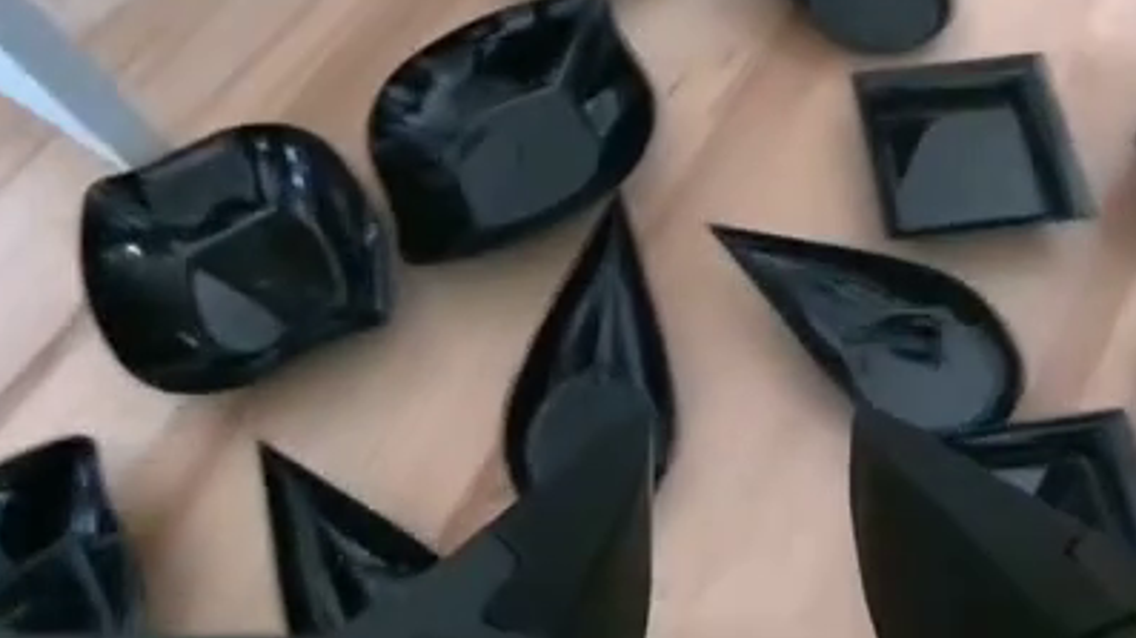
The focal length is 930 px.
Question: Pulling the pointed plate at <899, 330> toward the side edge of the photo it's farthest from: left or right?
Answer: Left.

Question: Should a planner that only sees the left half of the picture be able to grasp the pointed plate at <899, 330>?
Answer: No.

